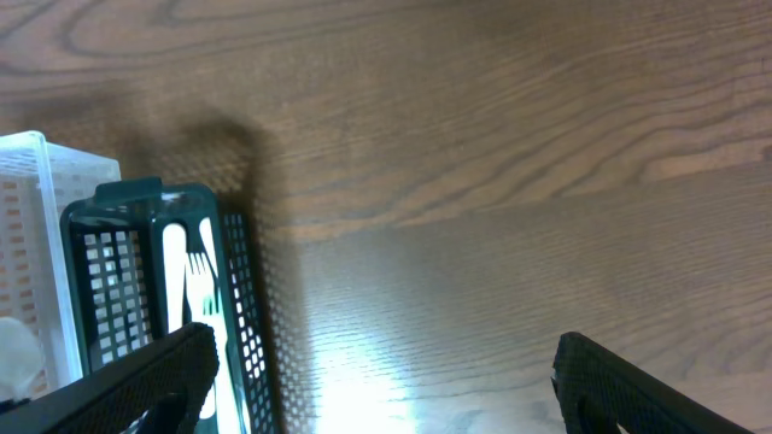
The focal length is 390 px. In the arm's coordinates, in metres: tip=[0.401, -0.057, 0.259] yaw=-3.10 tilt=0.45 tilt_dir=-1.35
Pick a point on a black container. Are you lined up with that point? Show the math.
Black container: pixel (113, 223)
Spot straight below the gripper: (408, 256)
Offset right in the image ~ -0.257 m
Offset up in the image ~ 0.029 m
Image right, in the arm's axes = (cos(yaw), sin(yaw)) = (cos(-3.10), sin(-3.10)) = (-0.999, -0.042)
Image up, in the arm's axes = (-sin(yaw), cos(yaw)) = (0.042, -0.999)
Move = offset right * image right + offset up * image up = -0.257 * (-0.999, -0.042) + 0.029 * (0.042, -0.999) = (0.258, -0.018) m
Target = tip + move = (0.401, -0.057) + (0.258, -0.018) = (0.659, -0.075) m
Length of the move = sqrt(0.258**2 + (-0.018)**2) = 0.259 m
Lined up (within 0.02 m)? 0.259 >= 0.02, so no
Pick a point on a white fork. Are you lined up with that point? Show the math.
White fork: pixel (202, 281)
Spot straight below the gripper: (408, 256)
Offset right in the image ~ -0.197 m
Offset up in the image ~ -0.027 m
Image right, in the arm's axes = (cos(yaw), sin(yaw)) = (cos(-3.10), sin(-3.10)) = (-0.999, -0.042)
Image up, in the arm's axes = (-sin(yaw), cos(yaw)) = (0.042, -0.999)
Move = offset right * image right + offset up * image up = -0.197 * (-0.999, -0.042) + (-0.027) * (0.042, -0.999) = (0.196, 0.035) m
Target = tip + move = (0.401, -0.057) + (0.196, 0.035) = (0.597, -0.022) m
Length of the move = sqrt(0.196**2 + 0.035**2) = 0.199 m
Lined up (within 0.02 m)? 0.199 >= 0.02, so no
